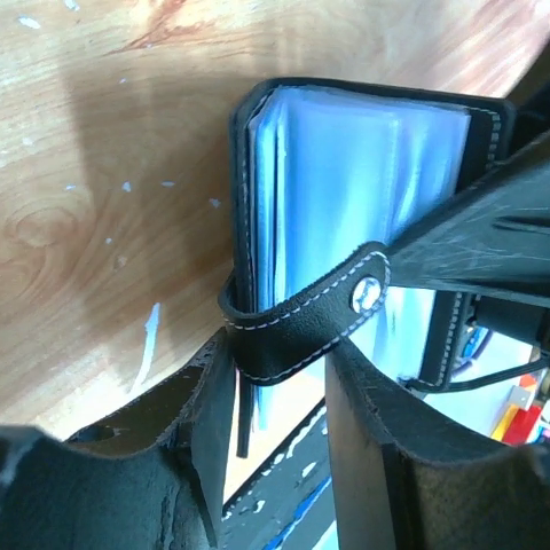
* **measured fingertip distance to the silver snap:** 3 cm
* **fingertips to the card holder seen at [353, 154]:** 6 cm
